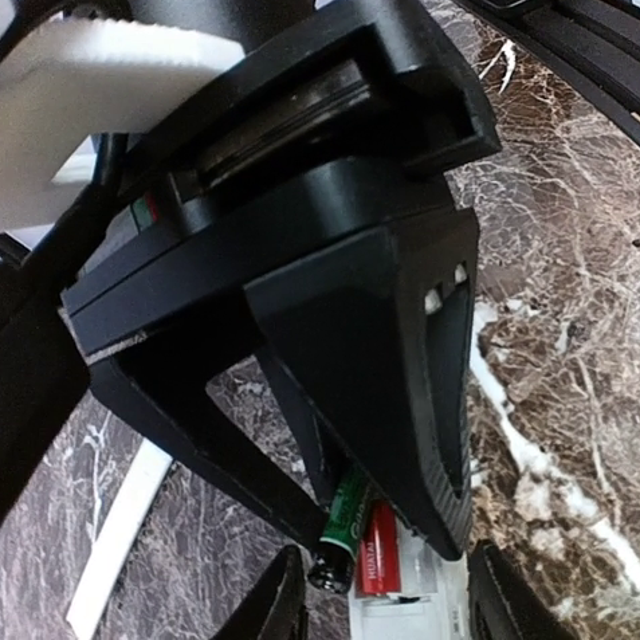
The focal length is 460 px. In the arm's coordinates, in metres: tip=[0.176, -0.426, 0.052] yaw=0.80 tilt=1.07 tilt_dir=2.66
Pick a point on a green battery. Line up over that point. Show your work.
Green battery: pixel (346, 523)
Spot straight below the gripper: (389, 563)
Gap right in the picture: about -0.010 m
Gap up in the picture: about 0.010 m
Picture right, in the arm's axes = (cos(yaw), sin(yaw)) = (cos(0.80), sin(0.80)) = (0.697, 0.717)
Picture up, in the arm's axes = (-sin(yaw), cos(yaw)) = (-0.717, 0.697)
Move = gap right * picture right + gap up * picture up = -0.010 * (0.697, 0.717) + 0.010 * (-0.717, 0.697) = (-0.014, 0.000) m
New position = tip + move = (0.176, -0.426) + (-0.014, 0.000) = (0.162, -0.426) m
Distance to move = sqrt((-0.014)^2 + 0.000^2) = 0.014 m
Lined up already (within 0.02 m)? 0.014 < 0.02, so yes
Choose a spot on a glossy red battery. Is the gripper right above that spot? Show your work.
Glossy red battery: pixel (379, 552)
Spot straight below the gripper: (389, 563)
Gap right in the picture: about -0.010 m
Gap up in the picture: about 0.004 m
Picture right, in the arm's axes = (cos(yaw), sin(yaw)) = (cos(0.80), sin(0.80)) = (0.697, 0.717)
Picture up, in the arm's axes = (-sin(yaw), cos(yaw)) = (-0.717, 0.697)
Move = gap right * picture right + gap up * picture up = -0.010 * (0.697, 0.717) + 0.004 * (-0.717, 0.697) = (-0.010, -0.004) m
New position = tip + move = (0.176, -0.426) + (-0.010, -0.004) = (0.166, -0.430) m
Distance to move = sqrt((-0.010)^2 + (-0.004)^2) = 0.011 m
Lined up (within 0.02 m)? 0.011 < 0.02, so yes
